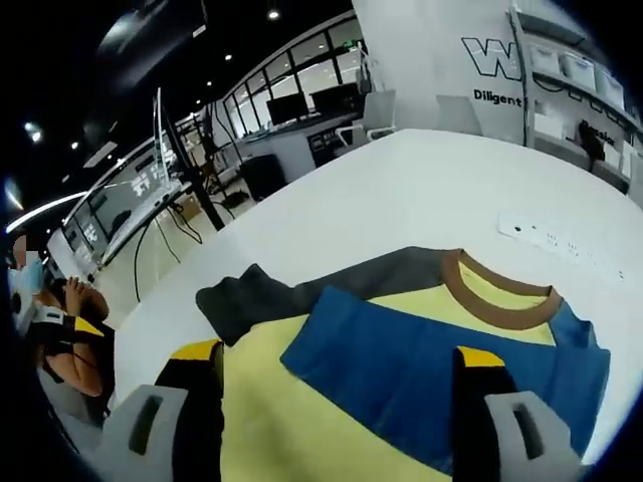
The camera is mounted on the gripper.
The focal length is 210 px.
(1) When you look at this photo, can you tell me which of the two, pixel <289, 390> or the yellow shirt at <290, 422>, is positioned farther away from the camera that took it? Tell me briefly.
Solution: Pixel <289, 390>, it's more distant.
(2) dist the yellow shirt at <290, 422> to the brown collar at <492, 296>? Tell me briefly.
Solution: Close to 201 millimeters.
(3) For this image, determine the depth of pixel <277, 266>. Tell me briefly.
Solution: About 268 millimeters from the camera.
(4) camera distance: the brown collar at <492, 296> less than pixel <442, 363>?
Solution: no
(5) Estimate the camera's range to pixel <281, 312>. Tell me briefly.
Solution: About 196 millimeters from the camera.
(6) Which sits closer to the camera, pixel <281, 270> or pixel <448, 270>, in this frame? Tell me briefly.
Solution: The nearer one is pixel <448, 270>.
